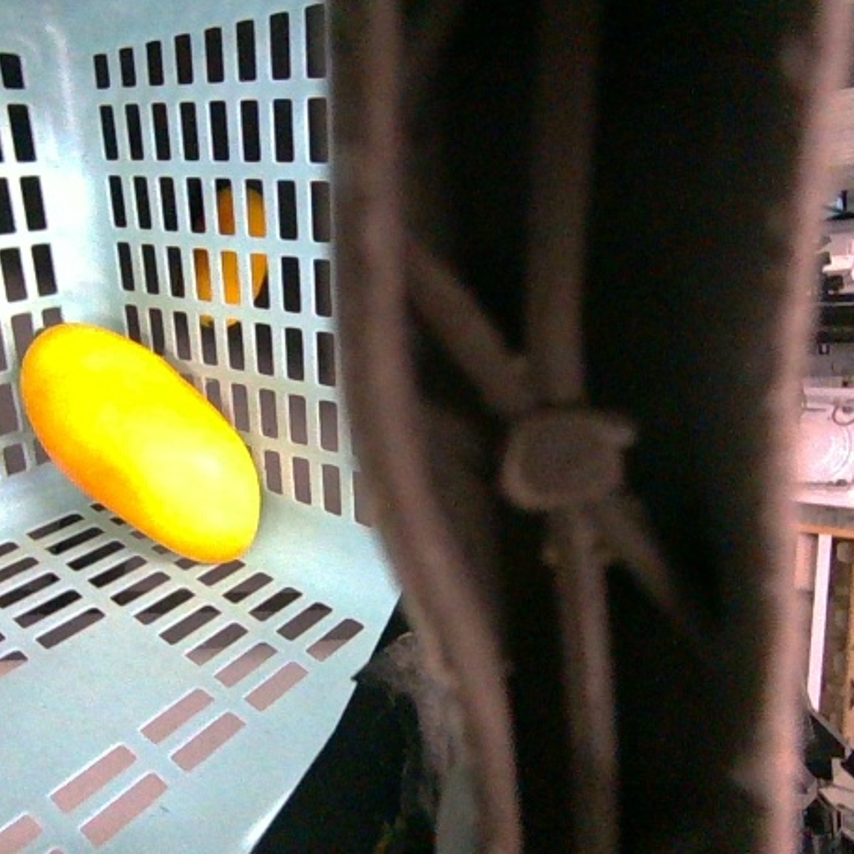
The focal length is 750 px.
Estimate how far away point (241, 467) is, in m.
0.310
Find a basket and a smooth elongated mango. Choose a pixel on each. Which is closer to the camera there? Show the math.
Basket: pixel (34, 681), depth ≈ 24.8 cm
Smooth elongated mango: pixel (122, 424), depth ≈ 29.3 cm
Depths: 24.8 < 29.3
Closer: basket
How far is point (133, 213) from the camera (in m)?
0.303
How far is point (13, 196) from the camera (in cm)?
29.5
